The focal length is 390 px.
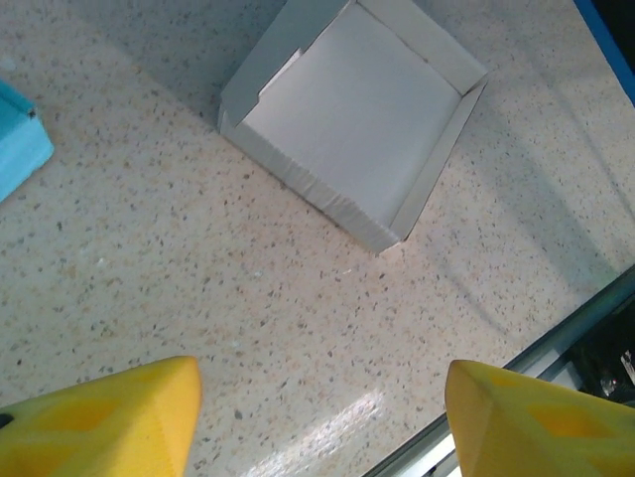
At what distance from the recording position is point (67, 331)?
18.1 cm

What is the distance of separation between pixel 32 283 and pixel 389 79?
0.287m

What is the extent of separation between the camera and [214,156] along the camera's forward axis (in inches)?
9.37

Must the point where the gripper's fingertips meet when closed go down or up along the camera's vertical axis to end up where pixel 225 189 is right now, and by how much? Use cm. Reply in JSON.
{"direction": "up", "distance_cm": 6.4}

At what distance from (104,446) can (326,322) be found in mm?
184

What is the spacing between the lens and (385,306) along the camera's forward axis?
0.255 m

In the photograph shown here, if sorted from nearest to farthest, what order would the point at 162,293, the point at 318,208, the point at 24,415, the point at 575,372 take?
the point at 24,415, the point at 162,293, the point at 318,208, the point at 575,372

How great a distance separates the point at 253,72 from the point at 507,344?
26.2 cm

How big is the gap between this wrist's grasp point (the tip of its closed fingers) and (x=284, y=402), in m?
0.132

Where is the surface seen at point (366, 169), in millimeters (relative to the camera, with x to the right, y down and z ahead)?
(36, -50, 283)

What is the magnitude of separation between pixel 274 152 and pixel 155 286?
100 millimetres

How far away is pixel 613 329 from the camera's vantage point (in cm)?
32.1

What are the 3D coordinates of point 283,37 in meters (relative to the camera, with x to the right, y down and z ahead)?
(-0.021, -0.125, 0.239)

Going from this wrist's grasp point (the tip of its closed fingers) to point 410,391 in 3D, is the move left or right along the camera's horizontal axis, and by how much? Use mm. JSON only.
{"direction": "right", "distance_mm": 58}

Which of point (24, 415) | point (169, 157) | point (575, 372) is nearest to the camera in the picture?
point (24, 415)

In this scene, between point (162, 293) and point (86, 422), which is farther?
point (162, 293)

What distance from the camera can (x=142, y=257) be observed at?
204 mm

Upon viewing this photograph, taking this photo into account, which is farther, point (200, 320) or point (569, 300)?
point (569, 300)

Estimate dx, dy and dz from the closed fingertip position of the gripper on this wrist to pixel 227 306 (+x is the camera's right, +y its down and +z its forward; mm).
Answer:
(-51, 4, 121)

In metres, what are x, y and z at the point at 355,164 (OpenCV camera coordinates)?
(0.028, -0.053, 0.281)

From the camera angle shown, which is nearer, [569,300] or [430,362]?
[430,362]

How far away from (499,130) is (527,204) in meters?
0.075

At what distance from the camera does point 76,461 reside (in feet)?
0.174

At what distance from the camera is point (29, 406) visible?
67 mm

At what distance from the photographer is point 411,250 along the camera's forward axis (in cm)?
27.7

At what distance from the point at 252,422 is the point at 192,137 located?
16.7cm

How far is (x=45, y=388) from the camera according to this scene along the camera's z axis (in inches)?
6.74
